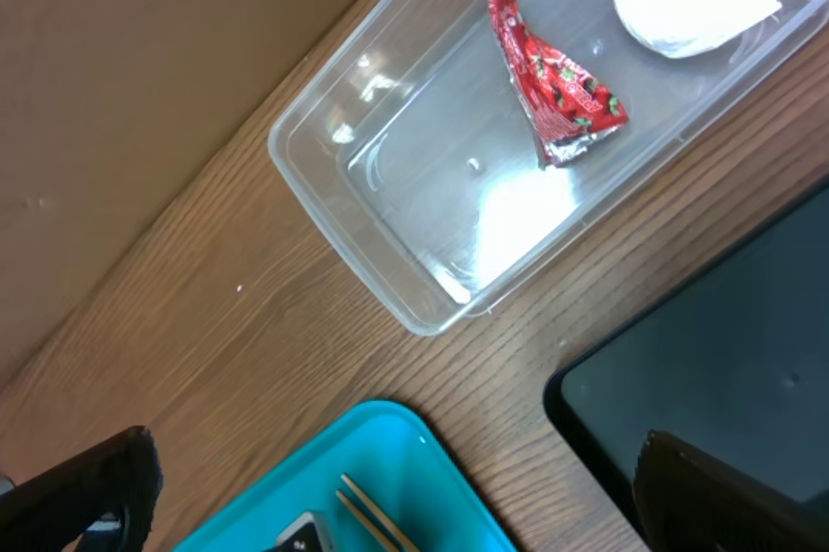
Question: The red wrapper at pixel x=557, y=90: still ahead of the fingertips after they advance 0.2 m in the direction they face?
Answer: Yes.

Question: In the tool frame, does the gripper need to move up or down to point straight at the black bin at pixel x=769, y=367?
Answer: To aim directly at the black bin at pixel x=769, y=367, the end effector must shift, in its own frame, down.

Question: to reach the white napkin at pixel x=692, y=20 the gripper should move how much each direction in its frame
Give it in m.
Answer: Shift 0.193 m to the right, 0.087 m up and 0.294 m forward.

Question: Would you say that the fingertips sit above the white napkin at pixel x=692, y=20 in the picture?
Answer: No.

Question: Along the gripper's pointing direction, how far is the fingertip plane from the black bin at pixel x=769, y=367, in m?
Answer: 0.210 m.

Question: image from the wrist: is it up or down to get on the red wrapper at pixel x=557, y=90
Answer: Up, in its own frame.

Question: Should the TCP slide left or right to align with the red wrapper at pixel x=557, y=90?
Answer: Easy: right.

